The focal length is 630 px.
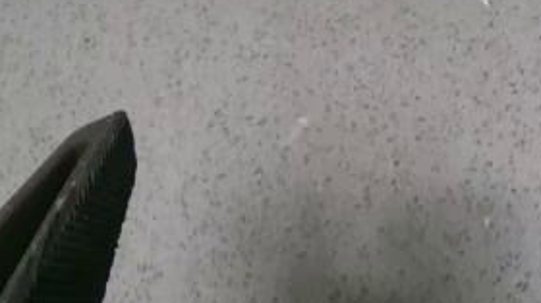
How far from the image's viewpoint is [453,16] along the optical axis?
374mm

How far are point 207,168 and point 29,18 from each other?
195mm

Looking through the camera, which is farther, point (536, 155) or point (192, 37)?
point (192, 37)

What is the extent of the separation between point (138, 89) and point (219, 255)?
0.129 metres

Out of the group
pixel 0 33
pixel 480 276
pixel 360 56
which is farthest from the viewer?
pixel 0 33

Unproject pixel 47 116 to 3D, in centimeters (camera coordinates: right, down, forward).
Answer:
(-14.3, -2.2, 41.4)

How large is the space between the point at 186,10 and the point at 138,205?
0.141m

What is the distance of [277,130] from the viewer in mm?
368

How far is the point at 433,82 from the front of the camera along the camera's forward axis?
0.357m

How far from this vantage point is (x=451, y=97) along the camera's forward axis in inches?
13.78

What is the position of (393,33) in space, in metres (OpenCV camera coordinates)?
(0.076, -0.072, 0.378)

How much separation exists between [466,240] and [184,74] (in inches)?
7.97

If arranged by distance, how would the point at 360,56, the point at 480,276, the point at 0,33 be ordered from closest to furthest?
the point at 480,276 → the point at 360,56 → the point at 0,33

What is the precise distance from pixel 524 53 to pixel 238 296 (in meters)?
0.211

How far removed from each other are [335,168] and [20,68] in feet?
0.776

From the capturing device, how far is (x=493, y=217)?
1.029 ft

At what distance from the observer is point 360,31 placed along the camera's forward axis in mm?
385

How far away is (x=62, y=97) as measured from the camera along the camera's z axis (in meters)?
0.419

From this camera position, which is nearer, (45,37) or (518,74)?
(518,74)

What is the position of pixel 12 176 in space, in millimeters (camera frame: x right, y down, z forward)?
(-160, 16, 400)

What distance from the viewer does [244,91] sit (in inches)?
15.18

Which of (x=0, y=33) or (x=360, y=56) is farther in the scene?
(x=0, y=33)

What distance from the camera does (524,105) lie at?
1.103 ft
